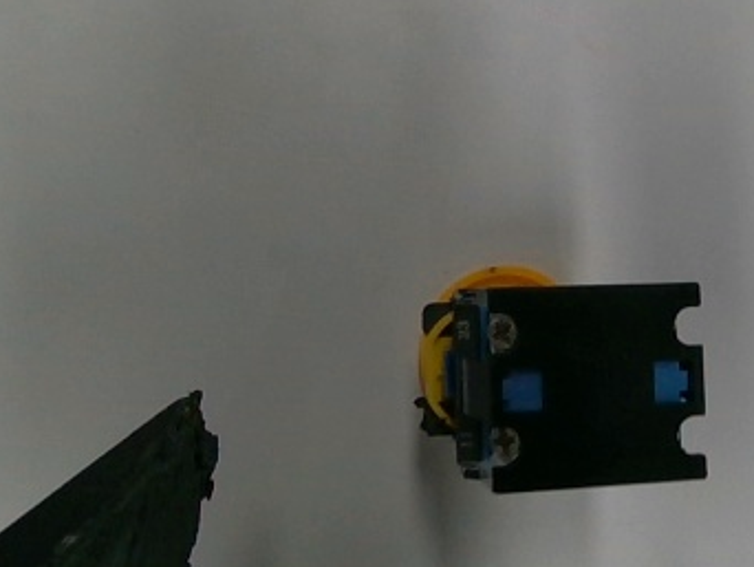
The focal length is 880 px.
what sideways move puts the gripper in line with the yellow button? Give it in cm.
right by 0.6 cm
What's the approach distance from the fingertips to the yellow button? Give it in cm.
about 2.0 cm
